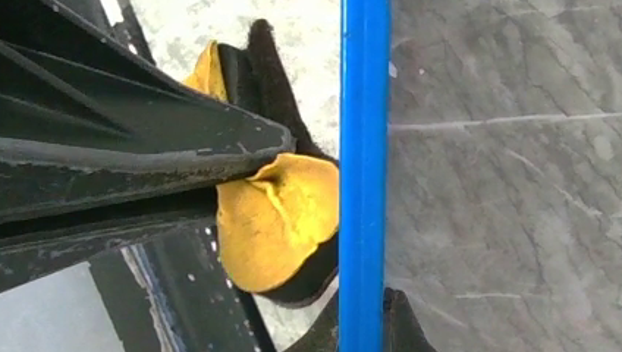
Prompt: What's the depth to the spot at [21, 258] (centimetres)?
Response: 12 centimeters.

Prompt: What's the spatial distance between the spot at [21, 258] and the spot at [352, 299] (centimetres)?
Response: 7 centimeters.

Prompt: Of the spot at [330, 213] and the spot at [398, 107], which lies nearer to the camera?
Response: The spot at [330, 213].

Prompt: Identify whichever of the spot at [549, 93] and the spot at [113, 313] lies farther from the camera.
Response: The spot at [113, 313].

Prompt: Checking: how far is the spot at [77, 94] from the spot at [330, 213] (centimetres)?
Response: 6 centimeters.

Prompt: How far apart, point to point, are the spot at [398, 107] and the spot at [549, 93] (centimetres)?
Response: 7 centimeters.

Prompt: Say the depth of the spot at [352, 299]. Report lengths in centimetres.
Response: 8 centimeters.

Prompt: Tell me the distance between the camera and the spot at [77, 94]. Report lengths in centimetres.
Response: 13 centimeters.

